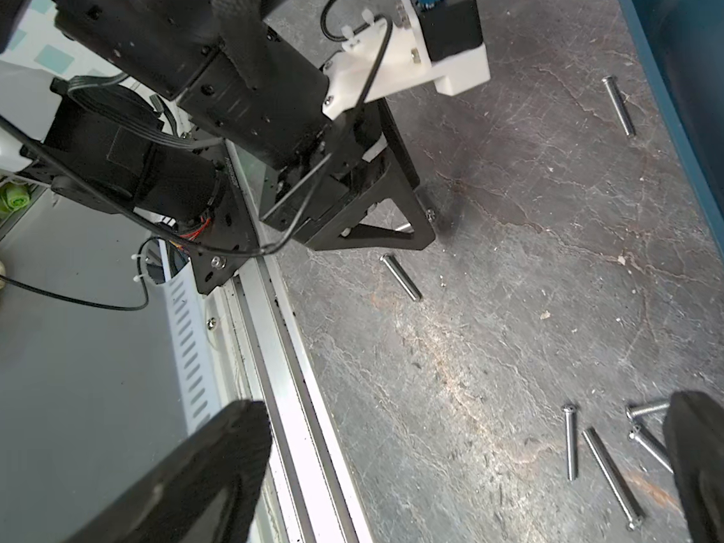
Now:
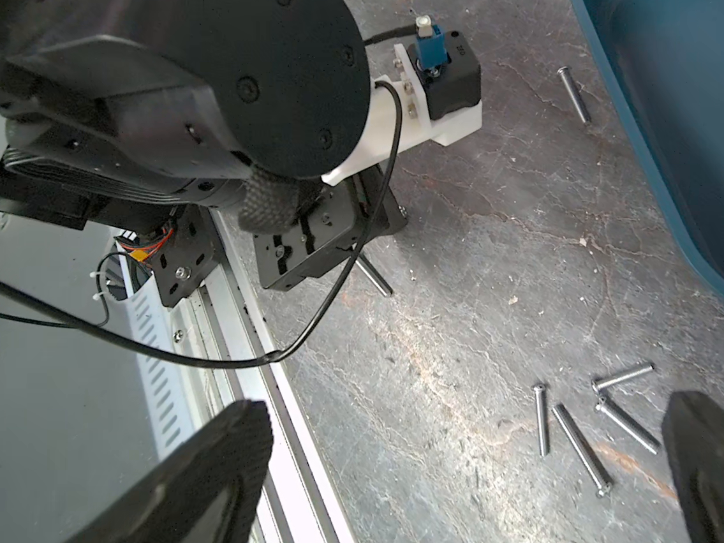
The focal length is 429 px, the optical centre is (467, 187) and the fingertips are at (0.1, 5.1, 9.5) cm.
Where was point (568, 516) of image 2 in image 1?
out of view
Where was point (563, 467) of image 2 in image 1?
[591, 494]
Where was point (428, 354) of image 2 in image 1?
[455, 363]
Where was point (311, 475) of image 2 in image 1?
[335, 474]
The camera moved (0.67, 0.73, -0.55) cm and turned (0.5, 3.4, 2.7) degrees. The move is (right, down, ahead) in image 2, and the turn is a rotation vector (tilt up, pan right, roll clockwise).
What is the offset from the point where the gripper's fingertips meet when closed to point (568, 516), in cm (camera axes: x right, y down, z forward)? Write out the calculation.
Match in image 1: out of view, so can't triangulate
Estimated depth ~ 22.1 cm
Right of the camera ~ 5.3 cm
Down from the camera ~ 15.8 cm
Offset = (right, down, depth) - fingertips = (5.3, 15.8, 22.1) - (0.1, 5.1, 9.5) = (5.2, 10.7, 12.6) cm
Between the fingers? no
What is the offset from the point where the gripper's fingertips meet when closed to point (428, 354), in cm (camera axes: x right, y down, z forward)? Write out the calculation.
Match in image 1: (455, 363)
Lens distortion: small
Corrected for the turn = (455, 363) rotated by (-0.5, -3.4, -2.7) degrees = (438, 369)
Disparity in y = 369 - 354 = 15 px
Pixels from centre = 369 - 187 = 182 px
Depth = (focal length * move down - pixels from centre * move ahead) / disparity = (429 * 0.73 - 182 * (-0.55)) / 15 = (313.17 - (-100.1)) / 15 = 413.27 / 15 = 27.6 cm
Right of the camera ~ -2.5 cm
Down from the camera ~ 10.0 cm
Offset = (right, down, depth) - fingertips = (-2.5, 10.0, 27.6) - (0.1, 5.1, 9.5) = (-2.6, 4.9, 18.1) cm
Between the fingers? no
